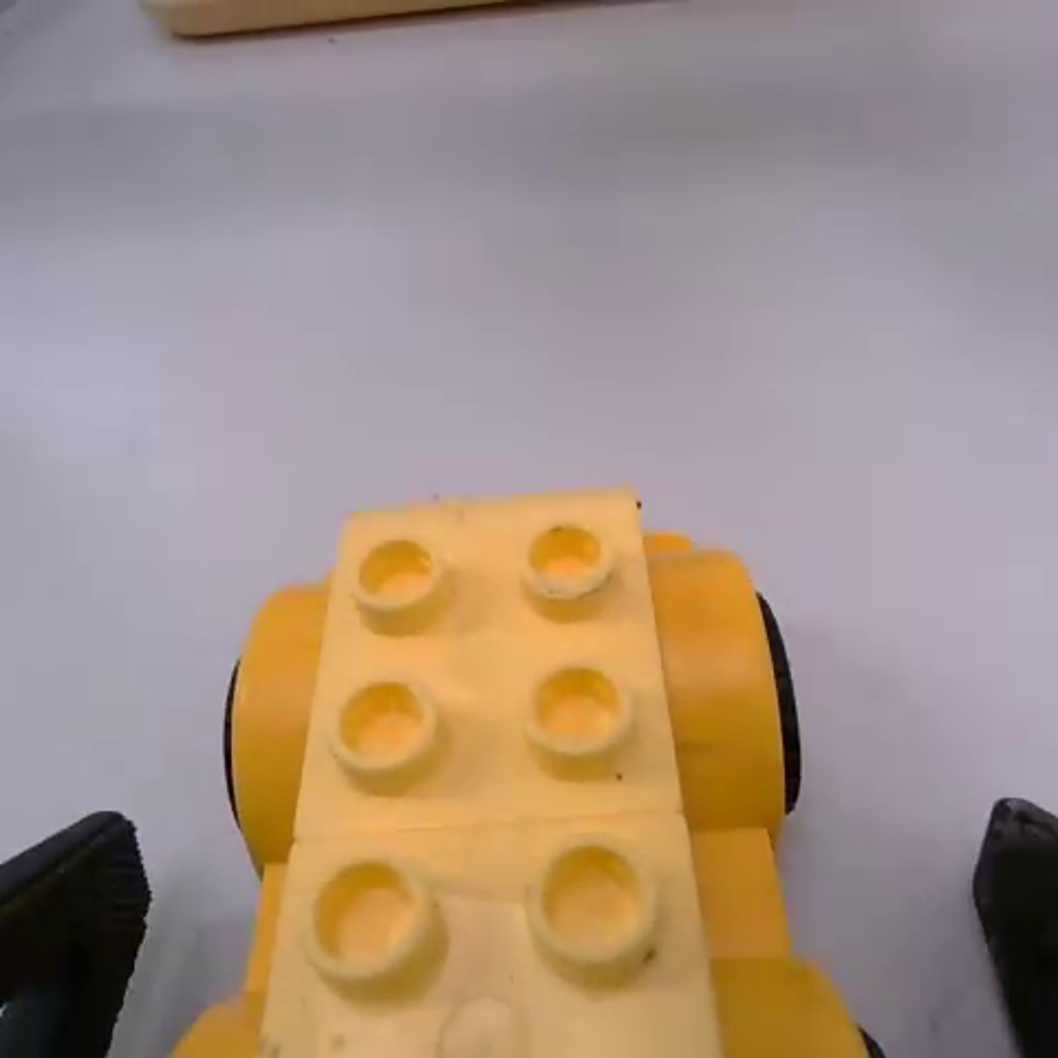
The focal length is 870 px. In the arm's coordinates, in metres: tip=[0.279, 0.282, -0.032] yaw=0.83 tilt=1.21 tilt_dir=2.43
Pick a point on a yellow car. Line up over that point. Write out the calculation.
Yellow car: pixel (486, 761)
Where the gripper would land: (557, 856)
Gap right in the image ≈ -0.003 m
Gap up in the image ≈ -0.006 m, ignoring height (the point only appears above the landing spot because of the viewpoint)
Image right, in the arm's axes = (cos(yaw), sin(yaw)) = (cos(0.83), sin(0.83)) = (0.675, 0.738)
Image up, in the arm's axes = (-sin(yaw), cos(yaw)) = (-0.738, 0.675)
Move = gap right × image right + gap up × image up = -0.003 × (0.675, 0.738) + (-0.006) × (-0.738, 0.675) = (0.002, -0.006) m
New position = tip + move = (0.279, 0.282) + (0.002, -0.006) = (0.281, 0.276) m
Distance to move = √(0.002² + (-0.006)²) = 0.006 m
Lined up to begin with (within 0.02 m)? 0.006 < 0.02, so yes
